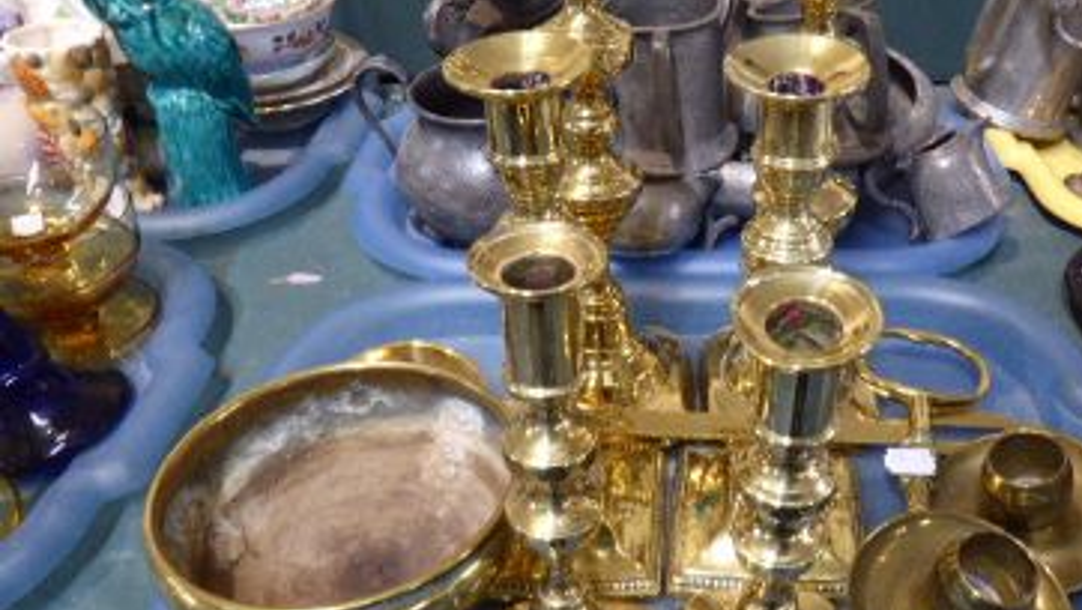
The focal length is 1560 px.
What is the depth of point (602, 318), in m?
0.895
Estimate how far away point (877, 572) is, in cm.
82.3
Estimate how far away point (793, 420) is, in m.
0.661
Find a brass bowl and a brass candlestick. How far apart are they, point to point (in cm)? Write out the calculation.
Brass bowl: pixel (264, 456), depth ≈ 81.8 cm
Brass candlestick: pixel (593, 94), depth ≈ 87.1 cm
Difference in the image plane ≈ 26.0 cm
Depth difference = 87.1 − 81.8 = 5.3 cm
Straight-line distance = √(difference in the image plane² + depth difference²) = √(26.0² + 5.3²) = 26.5 cm
